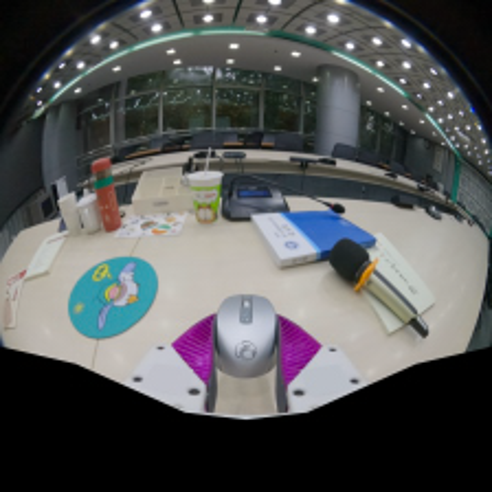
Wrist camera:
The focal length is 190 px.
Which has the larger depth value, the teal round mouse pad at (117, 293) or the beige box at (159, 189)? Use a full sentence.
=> Depth comparison of the teal round mouse pad at (117, 293) and the beige box at (159, 189): the farther is the beige box.
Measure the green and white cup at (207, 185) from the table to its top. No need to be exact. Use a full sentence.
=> The green and white cup at (207, 185) rises 13 cm from the table.
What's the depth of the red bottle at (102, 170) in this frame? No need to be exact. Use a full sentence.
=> The distance between the camera and the red bottle at (102, 170) comes out to 39 cm.
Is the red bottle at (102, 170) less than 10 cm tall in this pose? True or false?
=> false
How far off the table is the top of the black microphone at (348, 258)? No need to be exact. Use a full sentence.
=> The top of the black microphone at (348, 258) is 7 cm above the table.
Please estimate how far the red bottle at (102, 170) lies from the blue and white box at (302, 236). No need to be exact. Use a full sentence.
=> The distance separating the red bottle at (102, 170) and the blue and white box at (302, 236) is roughly 57 cm.
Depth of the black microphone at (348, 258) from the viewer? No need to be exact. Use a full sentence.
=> The distance between the lens and the black microphone at (348, 258) is 32 cm.
